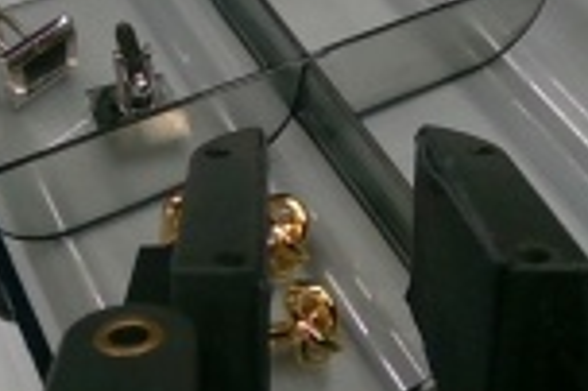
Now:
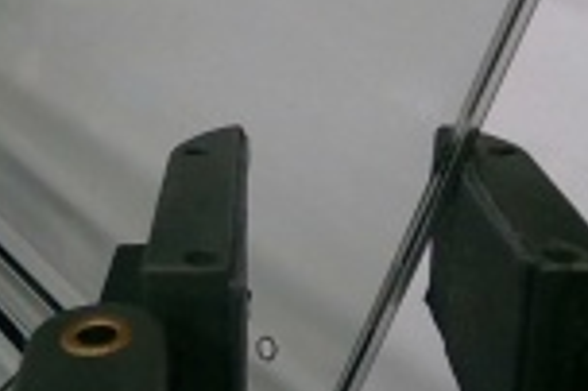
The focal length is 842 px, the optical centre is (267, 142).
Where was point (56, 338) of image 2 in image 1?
on the gripper
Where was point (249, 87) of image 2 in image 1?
out of view
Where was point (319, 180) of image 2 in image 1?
out of view
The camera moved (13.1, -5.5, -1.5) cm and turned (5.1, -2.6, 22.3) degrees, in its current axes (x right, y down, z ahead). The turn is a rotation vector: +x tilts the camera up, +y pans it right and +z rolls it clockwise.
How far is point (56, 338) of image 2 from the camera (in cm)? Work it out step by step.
Match in image 1: it moves with the camera, so can't triangulate
Estimated depth ≈ 6.7 cm
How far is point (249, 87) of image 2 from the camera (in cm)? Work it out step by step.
Match in image 1: out of view, so can't triangulate
Estimated depth ≈ 10.6 cm
